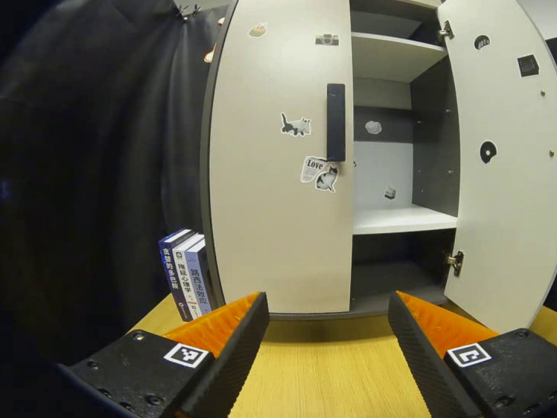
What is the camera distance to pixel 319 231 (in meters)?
0.40

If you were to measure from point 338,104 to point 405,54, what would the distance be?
0.30 meters

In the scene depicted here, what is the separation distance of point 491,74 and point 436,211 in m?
0.39

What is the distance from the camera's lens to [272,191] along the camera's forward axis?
393 millimetres

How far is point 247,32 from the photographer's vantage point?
13.49 inches

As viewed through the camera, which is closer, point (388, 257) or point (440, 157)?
point (440, 157)

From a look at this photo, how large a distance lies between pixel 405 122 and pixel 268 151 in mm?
471

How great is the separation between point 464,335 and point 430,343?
1.9cm

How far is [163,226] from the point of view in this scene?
0.84 m

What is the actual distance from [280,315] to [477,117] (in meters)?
0.56

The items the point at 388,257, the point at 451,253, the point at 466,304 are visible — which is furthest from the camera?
the point at 388,257

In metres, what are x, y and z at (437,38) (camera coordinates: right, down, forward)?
(0.338, -0.443, 0.329)

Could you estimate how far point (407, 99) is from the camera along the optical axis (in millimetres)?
574

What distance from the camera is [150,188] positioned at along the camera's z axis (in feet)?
2.52

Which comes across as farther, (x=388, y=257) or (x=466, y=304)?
(x=388, y=257)

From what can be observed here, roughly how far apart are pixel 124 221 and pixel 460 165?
2.918 ft

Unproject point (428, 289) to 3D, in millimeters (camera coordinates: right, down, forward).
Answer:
(351, 235, 480)

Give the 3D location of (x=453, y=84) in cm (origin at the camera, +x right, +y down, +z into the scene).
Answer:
(35.3, -29.5, 34.6)

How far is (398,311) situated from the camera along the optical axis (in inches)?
4.80

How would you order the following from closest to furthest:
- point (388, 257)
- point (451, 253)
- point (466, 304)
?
point (466, 304) → point (451, 253) → point (388, 257)

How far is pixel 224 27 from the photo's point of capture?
342 millimetres

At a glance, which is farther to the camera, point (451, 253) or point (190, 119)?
point (190, 119)

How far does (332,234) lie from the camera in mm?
398
